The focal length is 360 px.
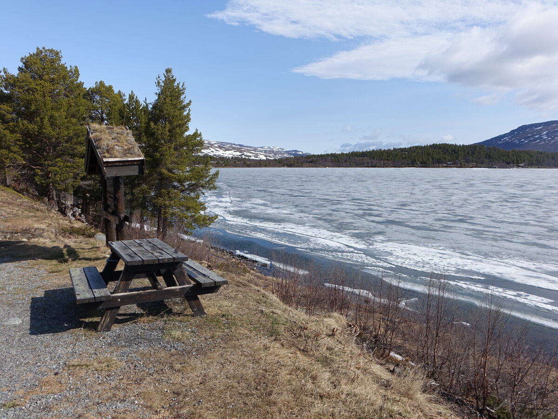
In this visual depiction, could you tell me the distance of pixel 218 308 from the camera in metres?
6.15

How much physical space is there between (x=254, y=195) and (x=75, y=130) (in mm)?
25194

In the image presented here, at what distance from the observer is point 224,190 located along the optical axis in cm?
4981

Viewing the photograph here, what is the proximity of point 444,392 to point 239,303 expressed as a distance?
4249mm

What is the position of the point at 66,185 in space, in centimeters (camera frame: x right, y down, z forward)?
(-1028, -113, 1750)

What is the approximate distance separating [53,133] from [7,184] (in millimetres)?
5550

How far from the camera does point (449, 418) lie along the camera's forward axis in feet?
14.5

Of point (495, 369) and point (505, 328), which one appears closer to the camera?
point (495, 369)

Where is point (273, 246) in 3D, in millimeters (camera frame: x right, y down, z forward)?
(-301, 1917, 18781)

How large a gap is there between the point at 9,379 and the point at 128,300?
5.04ft

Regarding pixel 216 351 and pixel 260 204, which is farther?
pixel 260 204

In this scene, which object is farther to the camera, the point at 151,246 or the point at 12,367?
the point at 151,246

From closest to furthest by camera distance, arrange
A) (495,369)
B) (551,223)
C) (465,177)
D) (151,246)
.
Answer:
(151,246) < (495,369) < (551,223) < (465,177)

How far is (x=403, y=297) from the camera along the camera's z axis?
1130 cm

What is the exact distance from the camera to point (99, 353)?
441 cm

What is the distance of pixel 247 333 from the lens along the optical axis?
5285mm

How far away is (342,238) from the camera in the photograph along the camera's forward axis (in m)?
19.5

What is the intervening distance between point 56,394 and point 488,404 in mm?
7156

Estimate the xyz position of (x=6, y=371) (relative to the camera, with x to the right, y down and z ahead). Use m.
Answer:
(-2.92, 1.74, 3.88)

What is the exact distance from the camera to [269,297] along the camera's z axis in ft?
25.2

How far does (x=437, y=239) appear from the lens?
19000 mm

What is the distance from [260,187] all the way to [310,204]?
777 inches

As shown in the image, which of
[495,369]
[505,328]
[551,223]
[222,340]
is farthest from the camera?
[551,223]
